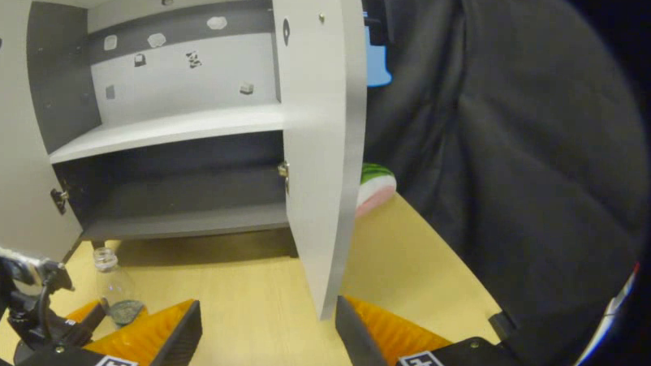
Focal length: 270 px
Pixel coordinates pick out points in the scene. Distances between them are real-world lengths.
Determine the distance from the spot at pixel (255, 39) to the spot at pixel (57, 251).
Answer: ~28.2 in.
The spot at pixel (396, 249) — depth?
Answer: ~24.0 in.
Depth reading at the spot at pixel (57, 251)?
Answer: ~10.8 in.
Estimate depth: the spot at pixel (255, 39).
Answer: ~21.4 in.
